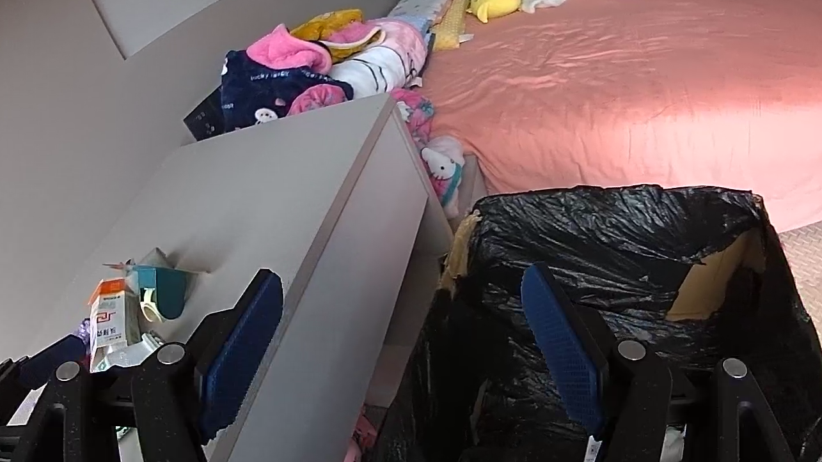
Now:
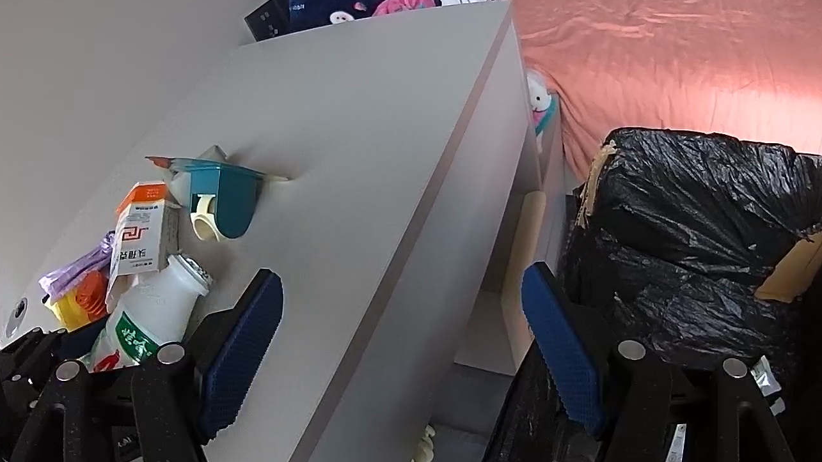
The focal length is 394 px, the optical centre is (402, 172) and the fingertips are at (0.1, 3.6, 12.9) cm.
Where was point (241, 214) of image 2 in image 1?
[175, 301]
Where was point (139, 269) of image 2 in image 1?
[112, 342]
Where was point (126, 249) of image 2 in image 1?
[100, 329]
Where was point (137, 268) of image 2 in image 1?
[110, 341]
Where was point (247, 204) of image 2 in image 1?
[180, 293]
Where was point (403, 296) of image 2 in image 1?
[290, 357]
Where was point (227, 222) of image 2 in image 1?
[165, 307]
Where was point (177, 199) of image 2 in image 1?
[132, 290]
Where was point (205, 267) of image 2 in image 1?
[160, 336]
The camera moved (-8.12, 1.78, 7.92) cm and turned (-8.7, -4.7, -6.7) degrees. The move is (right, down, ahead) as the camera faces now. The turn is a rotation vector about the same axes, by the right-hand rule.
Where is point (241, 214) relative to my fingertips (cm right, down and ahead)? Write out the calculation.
Same point in image 1: (175, 301)
Lens distortion: too large to triangulate
Depth by eye ≈ 26.2 cm
Right of the camera ≈ -11.5 cm
Down from the camera ≈ 3.0 cm
From the fingertips = (right, down, depth) − fingertips = (-11.5, 3.0, 26.2) − (0.1, 3.6, 12.9) = (-11.6, -0.6, 13.3) cm
Between the fingers? no
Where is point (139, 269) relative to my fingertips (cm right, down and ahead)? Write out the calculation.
Same point in image 1: (112, 342)
Lens distortion: too large to triangulate
Depth by eye ≈ 22.5 cm
Right of the camera ≈ -18.6 cm
Down from the camera ≈ 6.9 cm
From the fingertips = (right, down, depth) − fingertips = (-18.6, 6.9, 22.5) − (0.1, 3.6, 12.9) = (-18.7, 3.3, 9.6) cm
Between the fingers? no
